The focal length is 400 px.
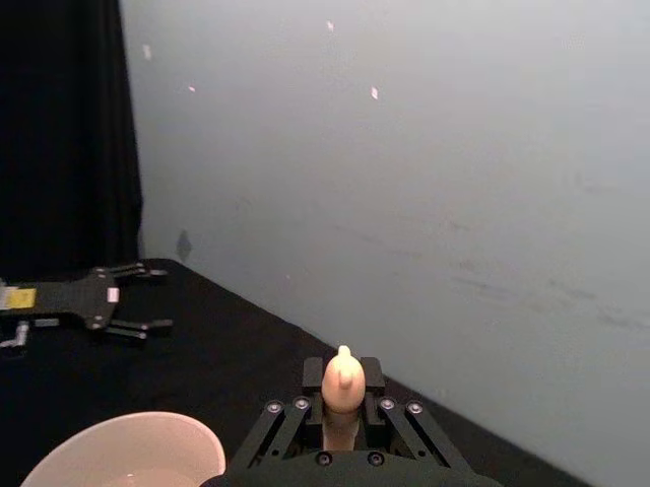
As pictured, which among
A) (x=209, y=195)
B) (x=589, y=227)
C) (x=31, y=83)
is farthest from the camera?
(x=31, y=83)

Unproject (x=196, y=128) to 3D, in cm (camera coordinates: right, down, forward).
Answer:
(-24.3, -22.3, 77.0)

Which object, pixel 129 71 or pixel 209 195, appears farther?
pixel 129 71

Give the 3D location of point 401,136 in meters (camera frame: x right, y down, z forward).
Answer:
(0.093, -0.127, 0.471)

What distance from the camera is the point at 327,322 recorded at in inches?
23.94

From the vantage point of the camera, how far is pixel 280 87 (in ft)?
1.951

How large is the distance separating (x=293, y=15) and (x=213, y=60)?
0.205 metres

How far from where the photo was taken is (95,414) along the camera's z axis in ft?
1.458

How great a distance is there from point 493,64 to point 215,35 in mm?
492

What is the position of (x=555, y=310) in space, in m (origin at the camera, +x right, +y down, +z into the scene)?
(0.228, 0.066, 0.389)

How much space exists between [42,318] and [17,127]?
70.2cm

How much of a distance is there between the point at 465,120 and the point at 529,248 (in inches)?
5.77

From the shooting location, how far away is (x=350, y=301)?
571 millimetres

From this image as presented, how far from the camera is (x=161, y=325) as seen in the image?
0.394 meters

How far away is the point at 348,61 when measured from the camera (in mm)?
504

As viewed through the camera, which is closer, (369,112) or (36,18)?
(369,112)

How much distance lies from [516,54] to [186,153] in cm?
63.3

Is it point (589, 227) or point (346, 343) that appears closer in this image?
point (589, 227)

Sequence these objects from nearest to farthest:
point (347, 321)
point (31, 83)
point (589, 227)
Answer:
point (589, 227), point (347, 321), point (31, 83)

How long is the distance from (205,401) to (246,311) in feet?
0.737

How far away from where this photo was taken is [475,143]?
0.414 metres

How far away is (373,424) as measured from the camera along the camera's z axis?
0.130 meters

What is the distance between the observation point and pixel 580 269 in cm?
36.8
